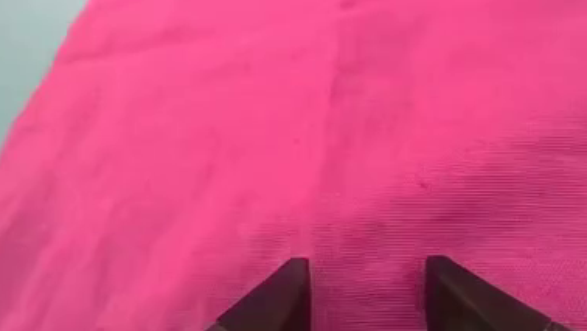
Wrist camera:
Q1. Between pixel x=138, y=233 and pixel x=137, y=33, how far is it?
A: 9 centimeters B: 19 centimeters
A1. A: 9 centimeters

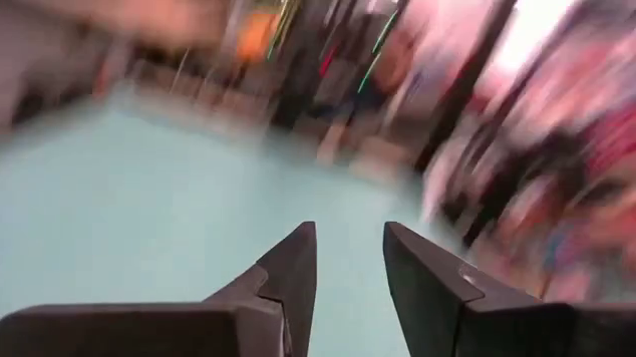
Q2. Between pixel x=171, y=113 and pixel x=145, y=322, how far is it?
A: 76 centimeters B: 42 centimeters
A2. A: 76 centimeters

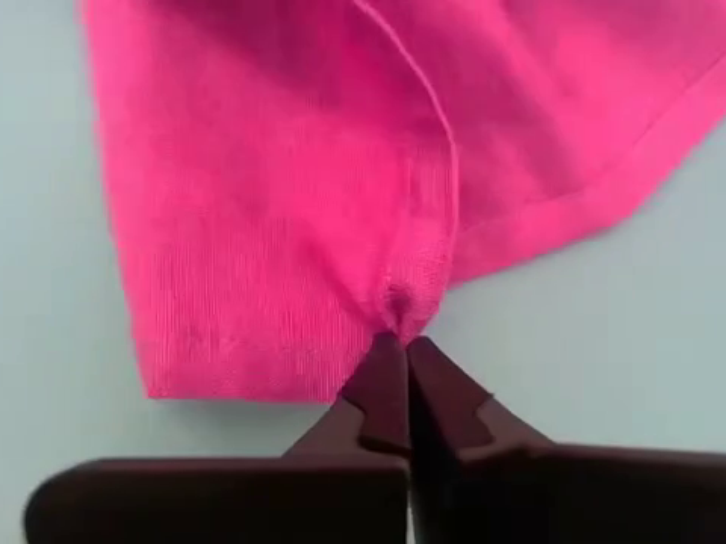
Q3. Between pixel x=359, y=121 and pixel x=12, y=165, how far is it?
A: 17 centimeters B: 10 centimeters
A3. B: 10 centimeters

